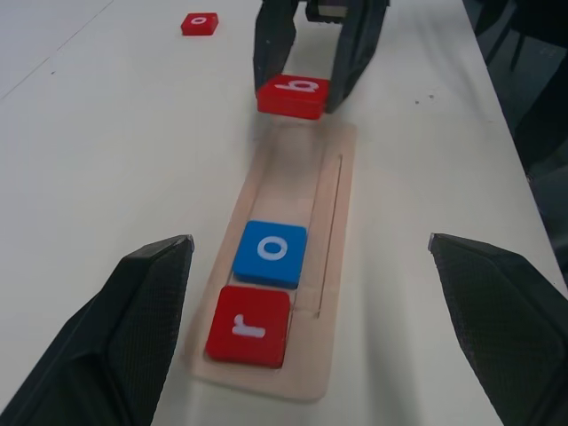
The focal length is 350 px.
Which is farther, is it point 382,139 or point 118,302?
point 382,139

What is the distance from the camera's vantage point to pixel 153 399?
0.239 feet

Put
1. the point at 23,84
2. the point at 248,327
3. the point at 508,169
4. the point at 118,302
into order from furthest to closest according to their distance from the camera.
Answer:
the point at 23,84 > the point at 508,169 > the point at 248,327 > the point at 118,302

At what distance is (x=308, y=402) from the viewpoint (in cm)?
12.5

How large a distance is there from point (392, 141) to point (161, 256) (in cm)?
17.5

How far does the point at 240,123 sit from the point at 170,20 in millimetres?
192

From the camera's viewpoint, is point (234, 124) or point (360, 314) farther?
point (234, 124)

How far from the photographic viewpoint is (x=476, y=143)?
0.704 ft

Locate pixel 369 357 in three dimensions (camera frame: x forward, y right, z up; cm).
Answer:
(13.8, 3.4, -5.6)

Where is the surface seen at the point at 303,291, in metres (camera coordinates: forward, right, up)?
(0.146, 0.008, -0.032)

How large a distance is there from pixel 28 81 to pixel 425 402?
352mm

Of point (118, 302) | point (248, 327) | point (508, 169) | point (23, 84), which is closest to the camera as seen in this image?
point (118, 302)

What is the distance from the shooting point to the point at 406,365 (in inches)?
5.32

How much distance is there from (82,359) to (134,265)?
0.074 ft

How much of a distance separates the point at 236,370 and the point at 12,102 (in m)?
0.272

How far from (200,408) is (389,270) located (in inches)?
3.84

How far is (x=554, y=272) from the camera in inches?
6.10

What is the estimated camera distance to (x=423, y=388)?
0.129 m

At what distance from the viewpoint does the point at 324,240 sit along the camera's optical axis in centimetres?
16.4

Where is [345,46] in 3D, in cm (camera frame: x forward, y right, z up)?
(14.5, 2.6, 7.1)

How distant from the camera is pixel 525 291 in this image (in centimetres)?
6.5

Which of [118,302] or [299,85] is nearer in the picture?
[118,302]

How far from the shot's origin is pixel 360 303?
0.152 m
